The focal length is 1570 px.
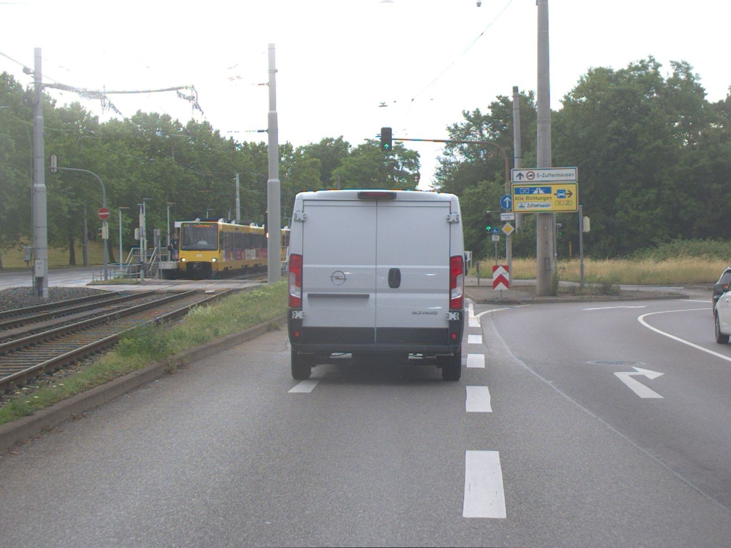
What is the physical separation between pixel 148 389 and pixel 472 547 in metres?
9.55

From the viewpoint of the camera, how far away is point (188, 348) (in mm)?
21589

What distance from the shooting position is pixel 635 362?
73.5 feet

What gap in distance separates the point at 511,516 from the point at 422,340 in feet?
26.5

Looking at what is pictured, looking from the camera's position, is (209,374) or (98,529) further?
(209,374)

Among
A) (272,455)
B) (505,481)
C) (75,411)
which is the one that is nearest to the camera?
(505,481)

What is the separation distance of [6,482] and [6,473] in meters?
0.49

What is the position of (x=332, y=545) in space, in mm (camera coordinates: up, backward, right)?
(-1412, -8207, -171)

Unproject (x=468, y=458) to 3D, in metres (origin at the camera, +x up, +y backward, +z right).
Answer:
(-1.37, -11.69, 0.76)

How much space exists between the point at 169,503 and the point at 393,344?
789cm

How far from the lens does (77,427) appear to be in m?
13.7

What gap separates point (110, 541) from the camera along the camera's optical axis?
827 centimetres

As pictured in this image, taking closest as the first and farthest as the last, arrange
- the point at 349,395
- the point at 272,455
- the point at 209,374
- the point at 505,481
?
the point at 505,481
the point at 272,455
the point at 349,395
the point at 209,374

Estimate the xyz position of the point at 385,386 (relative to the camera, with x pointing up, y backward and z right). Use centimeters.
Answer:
(-129, -1815, 23)

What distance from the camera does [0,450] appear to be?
11176 millimetres

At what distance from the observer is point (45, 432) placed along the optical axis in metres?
12.6

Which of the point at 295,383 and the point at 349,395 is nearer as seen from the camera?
the point at 349,395

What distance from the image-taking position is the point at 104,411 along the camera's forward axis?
585 inches

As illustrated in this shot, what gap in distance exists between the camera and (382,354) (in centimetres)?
1716

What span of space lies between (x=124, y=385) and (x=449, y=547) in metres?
8.63

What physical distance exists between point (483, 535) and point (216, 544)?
1447 mm

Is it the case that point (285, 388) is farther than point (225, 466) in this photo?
Yes

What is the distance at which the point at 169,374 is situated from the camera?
18.4 meters
